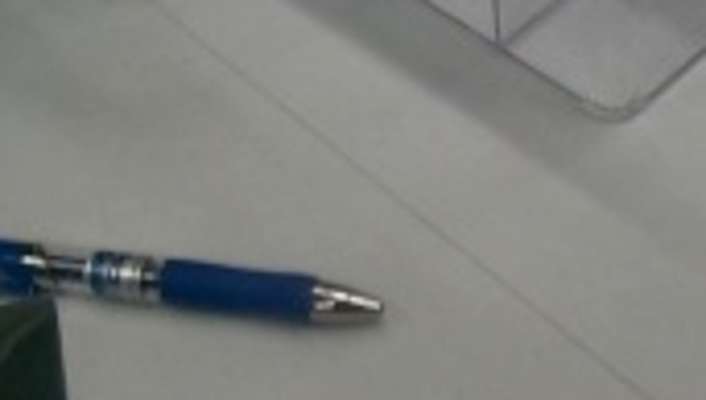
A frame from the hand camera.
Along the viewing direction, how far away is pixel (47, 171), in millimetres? 260 millimetres
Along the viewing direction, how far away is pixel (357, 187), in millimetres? 235 millimetres
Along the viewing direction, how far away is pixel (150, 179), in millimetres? 251 millimetres
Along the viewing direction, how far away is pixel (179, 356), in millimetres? 215 millimetres
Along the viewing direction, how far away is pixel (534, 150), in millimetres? 232 millimetres
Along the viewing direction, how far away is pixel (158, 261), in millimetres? 222 millimetres
